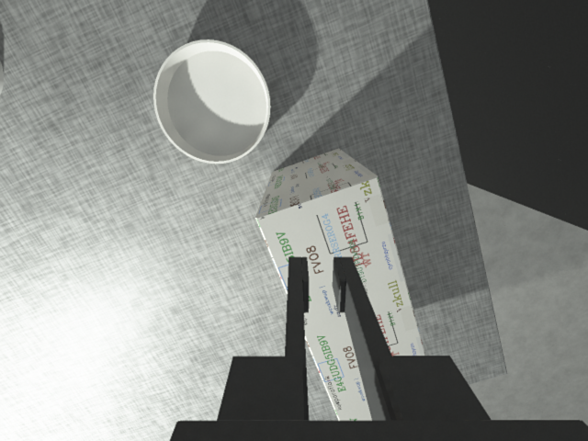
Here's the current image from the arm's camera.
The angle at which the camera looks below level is 72°.
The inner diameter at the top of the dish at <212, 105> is 0.108 m.
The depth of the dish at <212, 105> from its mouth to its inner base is 0.021 m.
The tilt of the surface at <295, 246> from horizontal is 0°.
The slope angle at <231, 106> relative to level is 0°.
